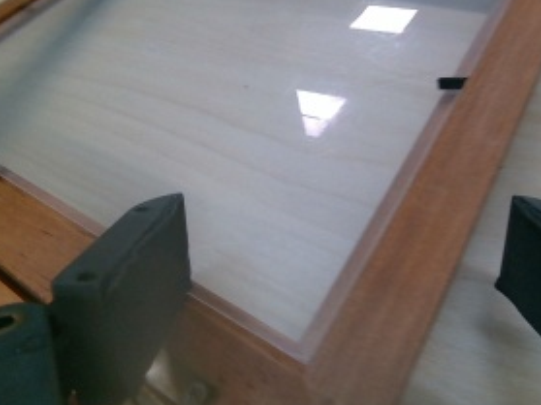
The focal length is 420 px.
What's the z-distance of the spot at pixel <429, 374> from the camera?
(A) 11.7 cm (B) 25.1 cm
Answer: A
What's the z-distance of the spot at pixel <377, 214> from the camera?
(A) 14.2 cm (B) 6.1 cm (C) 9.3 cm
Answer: A
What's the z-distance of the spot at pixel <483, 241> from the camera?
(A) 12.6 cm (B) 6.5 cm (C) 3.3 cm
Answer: A
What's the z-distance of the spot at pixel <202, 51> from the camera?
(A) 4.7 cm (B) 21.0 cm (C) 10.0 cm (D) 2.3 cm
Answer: B
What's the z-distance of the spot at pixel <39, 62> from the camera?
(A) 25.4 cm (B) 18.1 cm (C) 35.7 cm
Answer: A
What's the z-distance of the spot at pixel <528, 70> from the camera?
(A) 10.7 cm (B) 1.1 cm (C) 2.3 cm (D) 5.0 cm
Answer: A
